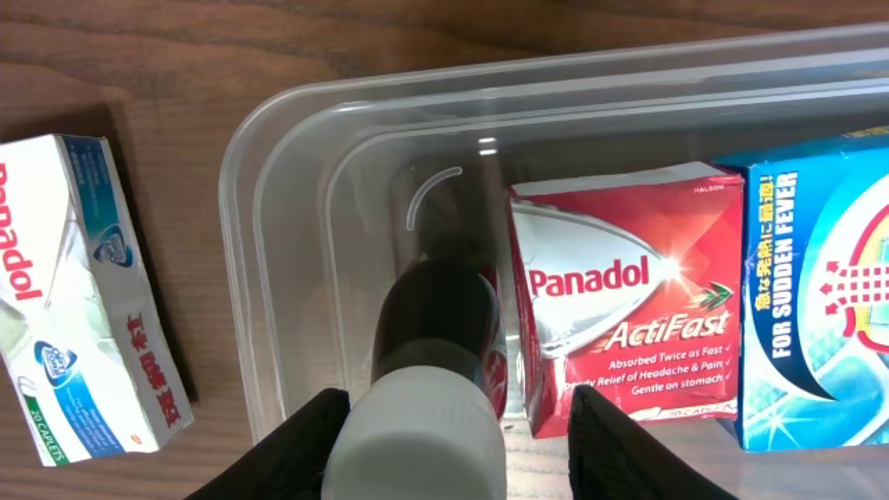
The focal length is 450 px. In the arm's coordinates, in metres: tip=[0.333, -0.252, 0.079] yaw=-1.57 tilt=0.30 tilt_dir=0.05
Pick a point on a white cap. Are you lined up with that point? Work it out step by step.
White cap: at (418, 449)
Where the gripper would land: (443, 410)
Offset right in the image ≈ -0.003 m
Offset up in the image ≈ 0.008 m, ignoring height (the point only appears below the landing spot because of the viewpoint)
Image right, in the arm's axes = (cos(yaw), sin(yaw)) = (cos(-1.57), sin(-1.57)) = (0.001, -1.000)
Image up, in the arm's axes = (-sin(yaw), cos(yaw)) = (1.000, 0.001)
Move = offset right · image right + offset up · image up = -0.003 · (0.001, -1.000) + 0.008 · (1.000, 0.001) = (0.008, 0.003) m
Target = tip + move = (0.333, -0.252) + (0.008, 0.003) = (0.341, -0.249) m
Length of the move = √(0.008² + 0.003²) = 0.009 m
Lined up (within 0.02 m)? 0.009 < 0.02, so yes
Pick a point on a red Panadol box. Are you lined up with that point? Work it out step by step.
Red Panadol box: at (628, 236)
Where the gripper would land: (443, 410)
Offset right in the image ≈ 0.054 m
Offset up in the image ≈ 0.032 m
Image right, in the arm's axes = (cos(yaw), sin(yaw)) = (cos(-1.57), sin(-1.57)) = (0.001, -1.000)
Image up, in the arm's axes = (-sin(yaw), cos(yaw)) = (1.000, 0.001)
Move = offset right · image right + offset up · image up = 0.054 · (0.001, -1.000) + 0.032 · (1.000, 0.001) = (0.032, -0.054) m
Target = tip + move = (0.333, -0.252) + (0.032, -0.054) = (0.365, -0.306) m
Length of the move = √(0.032² + (-0.054)²) = 0.063 m
Lined up (within 0.02 m)? 0.063 ≥ 0.02, so no
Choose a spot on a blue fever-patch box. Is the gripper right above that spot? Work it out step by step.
Blue fever-patch box: at (813, 397)
Where the gripper would land: (443, 410)
Offset right in the image ≈ 0.123 m
Offset up in the image ≈ -0.022 m, ignoring height (the point only appears above the landing spot because of the viewpoint)
Image right, in the arm's axes = (cos(yaw), sin(yaw)) = (cos(-1.57), sin(-1.57)) = (0.001, -1.000)
Image up, in the arm's axes = (-sin(yaw), cos(yaw)) = (1.000, 0.001)
Move = offset right · image right + offset up · image up = 0.123 · (0.001, -1.000) + (-0.022) · (1.000, 0.001) = (-0.022, -0.123) m
Target = tip + move = (0.333, -0.252) + (-0.022, -0.123) = (0.311, -0.375) m
Length of the move = √((-0.022)² + (-0.123)²) = 0.125 m
Lined up (within 0.02 m)? 0.125 ≥ 0.02, so no
